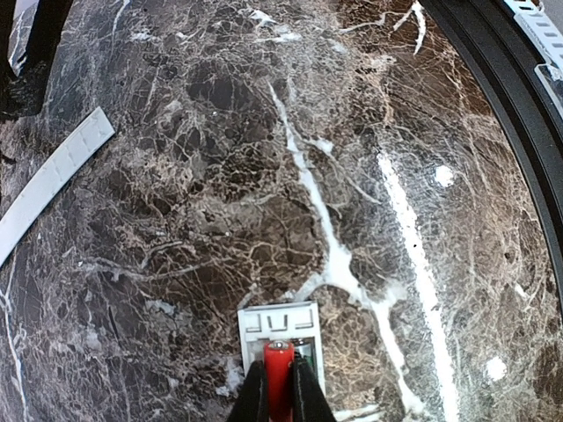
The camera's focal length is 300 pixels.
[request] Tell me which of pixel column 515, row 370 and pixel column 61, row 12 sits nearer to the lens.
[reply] Pixel column 61, row 12
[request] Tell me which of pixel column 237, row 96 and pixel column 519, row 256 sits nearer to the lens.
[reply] Pixel column 519, row 256
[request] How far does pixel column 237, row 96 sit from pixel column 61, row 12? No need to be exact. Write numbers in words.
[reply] Ten centimetres
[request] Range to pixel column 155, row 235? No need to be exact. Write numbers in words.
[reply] Fourteen centimetres
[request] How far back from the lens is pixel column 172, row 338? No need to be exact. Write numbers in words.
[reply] Thirteen centimetres
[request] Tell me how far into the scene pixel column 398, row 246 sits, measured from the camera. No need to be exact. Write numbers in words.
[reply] Twelve centimetres
